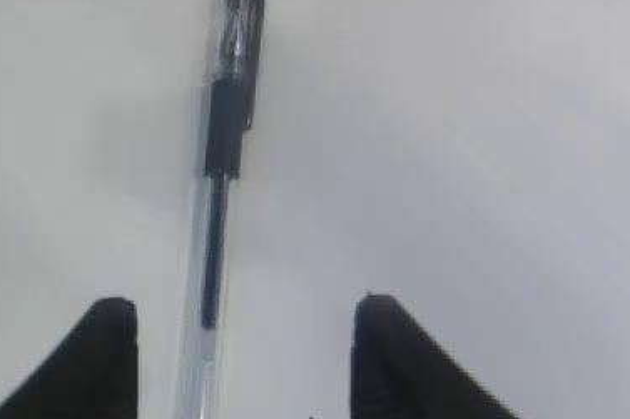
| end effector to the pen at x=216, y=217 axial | 4.3 inches |
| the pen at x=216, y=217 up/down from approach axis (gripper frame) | down by 1.3 inches |
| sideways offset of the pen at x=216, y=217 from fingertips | left by 0.3 inches |
